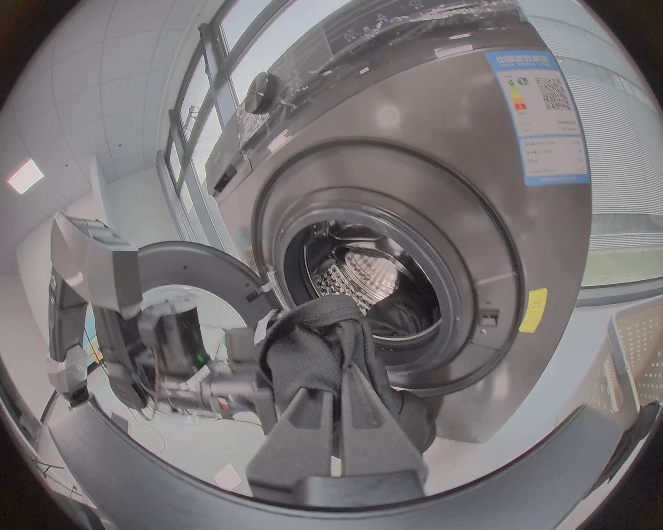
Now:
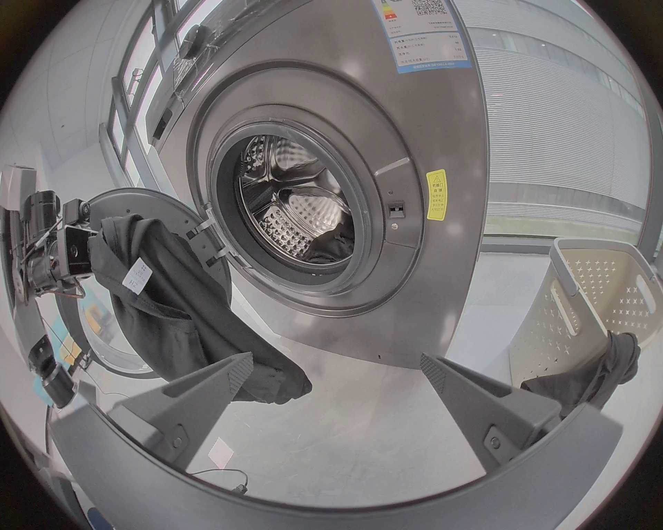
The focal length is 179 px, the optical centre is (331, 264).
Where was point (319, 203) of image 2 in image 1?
[377, 264]
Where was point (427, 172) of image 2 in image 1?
[531, 290]
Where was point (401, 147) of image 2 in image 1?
[509, 260]
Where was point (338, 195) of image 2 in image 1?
[397, 258]
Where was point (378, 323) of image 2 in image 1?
[440, 404]
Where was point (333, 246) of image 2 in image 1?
[393, 315]
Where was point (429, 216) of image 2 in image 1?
[521, 328]
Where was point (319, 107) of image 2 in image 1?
[424, 204]
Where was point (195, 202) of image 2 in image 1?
[257, 263]
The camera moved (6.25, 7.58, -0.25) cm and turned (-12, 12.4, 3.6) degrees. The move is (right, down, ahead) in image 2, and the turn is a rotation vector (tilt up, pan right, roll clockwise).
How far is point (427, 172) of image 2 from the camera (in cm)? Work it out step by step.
In image 1: (531, 290)
Lens distortion: too large to triangulate
Depth ≈ 15.3 cm
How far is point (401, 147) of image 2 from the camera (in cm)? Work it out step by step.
In image 1: (509, 260)
Lens distortion: too large to triangulate
Depth ≈ 15.0 cm
